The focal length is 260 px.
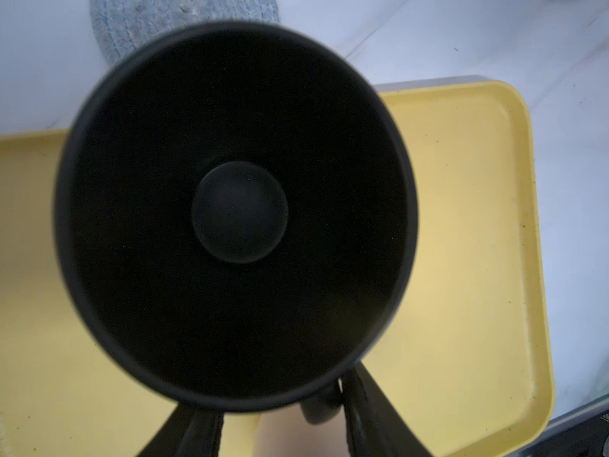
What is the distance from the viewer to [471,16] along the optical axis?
20.6cm

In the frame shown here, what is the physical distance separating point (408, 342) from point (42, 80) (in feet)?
0.92

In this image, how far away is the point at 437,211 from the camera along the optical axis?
0.20 meters

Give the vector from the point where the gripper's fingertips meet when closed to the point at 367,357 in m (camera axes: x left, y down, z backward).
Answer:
(-0.054, 0.039, -0.099)

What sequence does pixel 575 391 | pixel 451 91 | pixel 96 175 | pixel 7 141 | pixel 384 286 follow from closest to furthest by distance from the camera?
pixel 96 175, pixel 384 286, pixel 7 141, pixel 451 91, pixel 575 391

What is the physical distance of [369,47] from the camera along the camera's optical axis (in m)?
0.18

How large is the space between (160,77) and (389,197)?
70 mm

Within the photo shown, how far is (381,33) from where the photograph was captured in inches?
7.23

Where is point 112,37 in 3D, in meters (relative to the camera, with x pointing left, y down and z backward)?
(0.106, -0.098, -0.130)

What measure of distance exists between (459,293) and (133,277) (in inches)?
8.88

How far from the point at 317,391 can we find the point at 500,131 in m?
0.24

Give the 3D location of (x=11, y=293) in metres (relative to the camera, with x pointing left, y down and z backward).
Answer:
(0.156, 0.032, -0.125)

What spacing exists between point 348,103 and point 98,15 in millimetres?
154

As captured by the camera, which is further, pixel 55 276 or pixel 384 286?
pixel 55 276

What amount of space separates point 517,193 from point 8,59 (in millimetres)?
348

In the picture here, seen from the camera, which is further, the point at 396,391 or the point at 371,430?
the point at 396,391

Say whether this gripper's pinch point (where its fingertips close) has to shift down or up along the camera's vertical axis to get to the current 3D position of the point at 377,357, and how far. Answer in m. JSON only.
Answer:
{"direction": "down", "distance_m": 0.040}

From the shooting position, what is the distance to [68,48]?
0.420 feet

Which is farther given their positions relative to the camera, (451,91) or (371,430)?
(451,91)

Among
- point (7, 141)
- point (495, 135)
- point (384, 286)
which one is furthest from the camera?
point (495, 135)

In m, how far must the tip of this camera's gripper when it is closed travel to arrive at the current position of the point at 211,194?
0.10

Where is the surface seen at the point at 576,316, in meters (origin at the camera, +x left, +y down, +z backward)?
(-0.249, 0.075, -0.260)

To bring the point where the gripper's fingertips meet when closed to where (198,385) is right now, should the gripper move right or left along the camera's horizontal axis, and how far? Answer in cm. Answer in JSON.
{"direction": "left", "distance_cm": 1.8}

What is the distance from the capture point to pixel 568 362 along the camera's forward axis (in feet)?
0.85

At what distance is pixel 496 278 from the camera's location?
0.736 feet

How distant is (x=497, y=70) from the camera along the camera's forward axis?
0.708 feet

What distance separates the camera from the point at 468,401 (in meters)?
0.22
